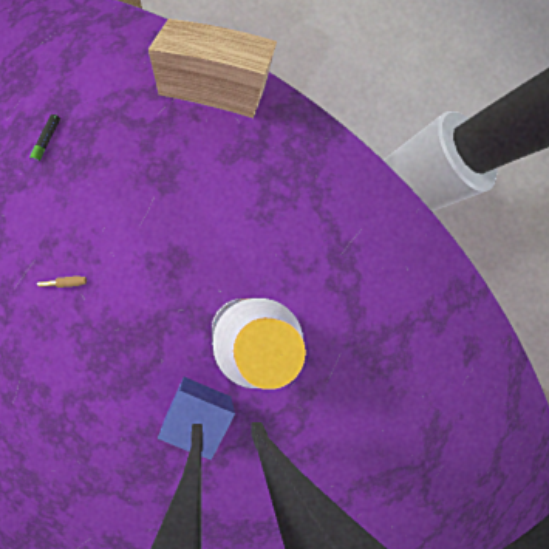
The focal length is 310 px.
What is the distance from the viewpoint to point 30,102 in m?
0.201

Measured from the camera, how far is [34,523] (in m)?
0.167

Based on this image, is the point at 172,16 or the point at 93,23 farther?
the point at 172,16

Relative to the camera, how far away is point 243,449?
0.219 m

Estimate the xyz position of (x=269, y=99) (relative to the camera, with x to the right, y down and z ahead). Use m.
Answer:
(0.002, -0.152, 0.247)

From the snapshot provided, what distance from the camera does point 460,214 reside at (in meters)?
0.559

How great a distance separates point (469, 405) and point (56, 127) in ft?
1.570

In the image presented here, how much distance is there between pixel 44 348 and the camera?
191 mm

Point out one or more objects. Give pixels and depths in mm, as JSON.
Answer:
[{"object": "plug", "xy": [64, 282], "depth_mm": 193}, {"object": "bottle", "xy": [259, 345], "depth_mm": 127}, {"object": "block", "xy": [197, 410], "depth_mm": 179}, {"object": "battery", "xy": [45, 138], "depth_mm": 195}]

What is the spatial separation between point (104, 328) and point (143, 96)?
198 millimetres

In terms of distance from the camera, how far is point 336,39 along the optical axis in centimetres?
40.9

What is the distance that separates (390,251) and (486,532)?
0.451 m

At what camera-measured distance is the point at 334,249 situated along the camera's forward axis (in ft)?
0.808

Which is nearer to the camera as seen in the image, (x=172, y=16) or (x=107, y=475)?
(x=107, y=475)

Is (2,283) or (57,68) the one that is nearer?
(2,283)

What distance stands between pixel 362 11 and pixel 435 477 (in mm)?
585

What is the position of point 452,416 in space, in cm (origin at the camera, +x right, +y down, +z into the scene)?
(18.9, 13.5, 26.5)

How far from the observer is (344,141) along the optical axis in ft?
0.845
